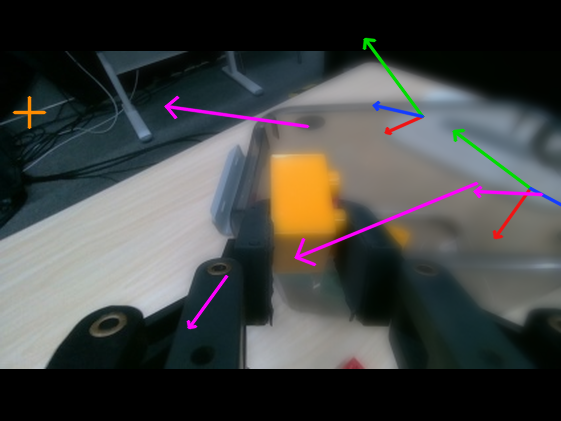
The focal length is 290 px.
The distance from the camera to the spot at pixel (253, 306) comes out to 8 centimetres.
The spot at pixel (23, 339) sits 28 centimetres from the camera.
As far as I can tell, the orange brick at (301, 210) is 10 centimetres from the camera.
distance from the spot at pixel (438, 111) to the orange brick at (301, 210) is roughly 22 centimetres
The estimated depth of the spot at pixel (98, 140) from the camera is 166 centimetres.
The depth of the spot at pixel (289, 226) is 9 centimetres.
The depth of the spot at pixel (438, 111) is 25 centimetres.
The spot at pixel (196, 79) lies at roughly 207 centimetres from the camera.
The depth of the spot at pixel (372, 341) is 25 centimetres.
